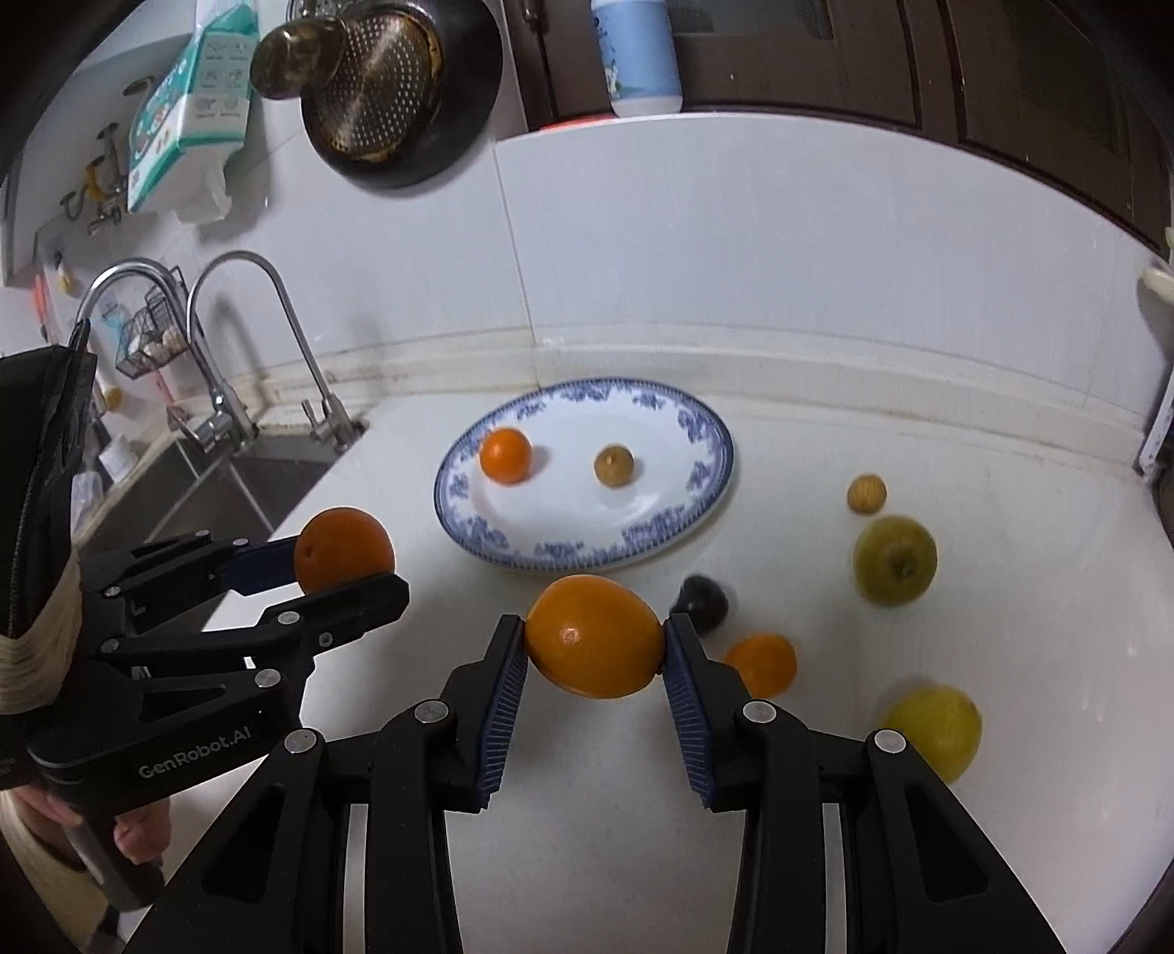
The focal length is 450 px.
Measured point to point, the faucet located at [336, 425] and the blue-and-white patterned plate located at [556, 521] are 31 cm apart.
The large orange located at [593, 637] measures 4 cm across.
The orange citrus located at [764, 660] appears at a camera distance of 17 cm.
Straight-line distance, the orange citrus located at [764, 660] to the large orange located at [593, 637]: 11 cm.
